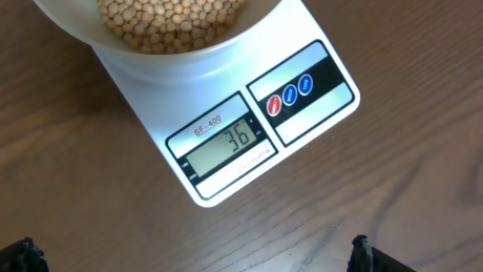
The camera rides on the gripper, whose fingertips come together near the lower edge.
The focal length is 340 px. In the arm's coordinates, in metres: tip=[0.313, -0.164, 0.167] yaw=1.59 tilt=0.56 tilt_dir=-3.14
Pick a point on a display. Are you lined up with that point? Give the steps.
Display: at (234, 139)
Spot straight below the gripper: (195, 210)
Error right in the picture ≈ 0.028 m
Error up in the picture ≈ 0.054 m
Picture right, in the arm's axes = (cos(yaw), sin(yaw)) = (cos(1.59), sin(1.59)) = (-0.019, 1.000)
Picture up, in the arm's axes = (-sin(yaw), cos(yaw)) = (-1.000, -0.019)
Move = error right × picture right + error up × picture up = 0.028 × (-0.019, 1.000) + 0.054 × (-1.000, -0.019) = (-0.055, 0.027) m
Goal = tip + move = (0.313, -0.164) + (-0.055, 0.027) = (0.258, -0.137) m
Length of the move = √((-0.055)² + 0.027²) = 0.061 m
Lined up (within 0.02 m)? 0.061 ≥ 0.02, so no
